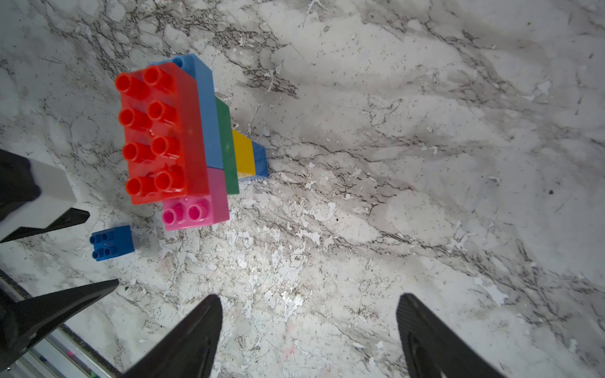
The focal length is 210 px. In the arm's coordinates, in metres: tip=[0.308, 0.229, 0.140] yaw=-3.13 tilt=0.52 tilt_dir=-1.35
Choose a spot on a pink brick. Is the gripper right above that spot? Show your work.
Pink brick: at (190, 211)
Spot straight below the gripper: (319, 244)
Gap right in the image ≈ -0.068 m
Gap up in the image ≈ 0.039 m
Image right, in the arm's axes = (cos(yaw), sin(yaw)) = (cos(-3.13), sin(-3.13)) = (-1.000, -0.012)
Image up, in the arm's axes = (-sin(yaw), cos(yaw)) = (0.012, -1.000)
Move = gap right · image right + gap up · image up = -0.068 · (-1.000, -0.012) + 0.039 · (0.012, -1.000) = (0.068, -0.038) m
Goal = tip + move = (0.308, 0.229) + (0.068, -0.038) = (0.376, 0.191) m
Length of the move = √(0.068² + (-0.038)²) = 0.078 m
Lined up (within 0.02 m)? 0.078 ≥ 0.02, so no
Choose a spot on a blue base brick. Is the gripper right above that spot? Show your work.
Blue base brick: at (112, 240)
Spot straight below the gripper: (319, 244)
Gap right in the image ≈ -0.227 m
Gap up in the image ≈ 0.001 m
Image right, in the arm's axes = (cos(yaw), sin(yaw)) = (cos(-3.13), sin(-3.13)) = (-1.000, -0.012)
Image up, in the arm's axes = (-sin(yaw), cos(yaw)) = (0.012, -1.000)
Move = gap right · image right + gap up · image up = -0.227 · (-1.000, -0.012) + 0.001 · (0.012, -1.000) = (0.227, 0.002) m
Goal = tip + move = (0.308, 0.229) + (0.227, 0.002) = (0.535, 0.231) m
Length of the move = √(0.227² + 0.002²) = 0.227 m
Lined up (within 0.02 m)? 0.227 ≥ 0.02, so no
